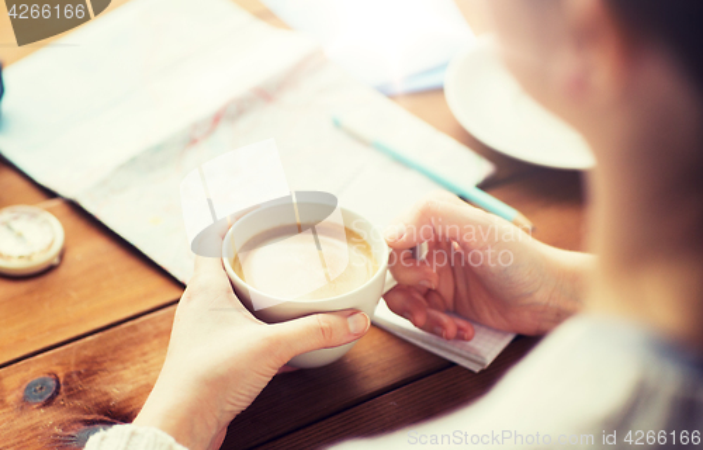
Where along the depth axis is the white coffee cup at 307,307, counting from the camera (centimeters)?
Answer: approx. 40.0 cm
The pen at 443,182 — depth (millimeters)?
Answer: approx. 555 mm
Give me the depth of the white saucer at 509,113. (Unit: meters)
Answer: approx. 0.621 m
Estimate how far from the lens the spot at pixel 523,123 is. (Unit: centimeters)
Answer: approx. 61.6 cm
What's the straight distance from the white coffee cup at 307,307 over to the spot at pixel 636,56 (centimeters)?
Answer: approx. 18.8 cm
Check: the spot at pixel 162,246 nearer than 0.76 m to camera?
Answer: yep
